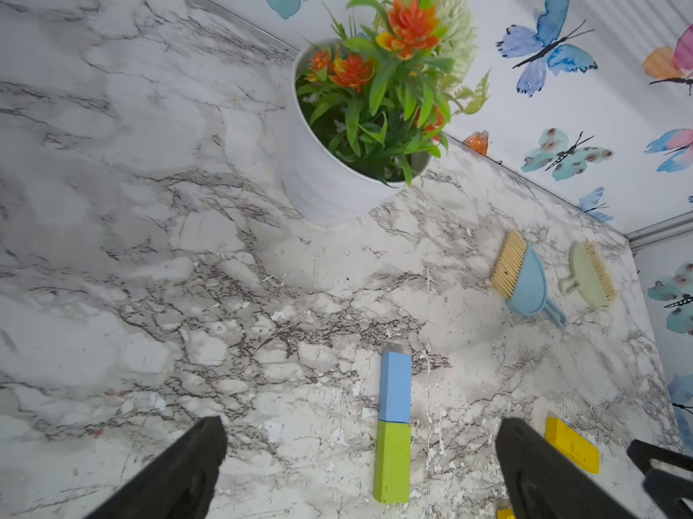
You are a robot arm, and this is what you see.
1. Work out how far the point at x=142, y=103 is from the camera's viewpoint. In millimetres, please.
284
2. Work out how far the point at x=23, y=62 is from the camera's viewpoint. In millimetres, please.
254
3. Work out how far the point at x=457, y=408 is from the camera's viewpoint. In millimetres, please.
327
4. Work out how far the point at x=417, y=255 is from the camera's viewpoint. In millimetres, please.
368
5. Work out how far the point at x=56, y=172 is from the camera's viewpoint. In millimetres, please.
241
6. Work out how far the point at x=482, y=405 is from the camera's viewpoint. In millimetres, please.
344
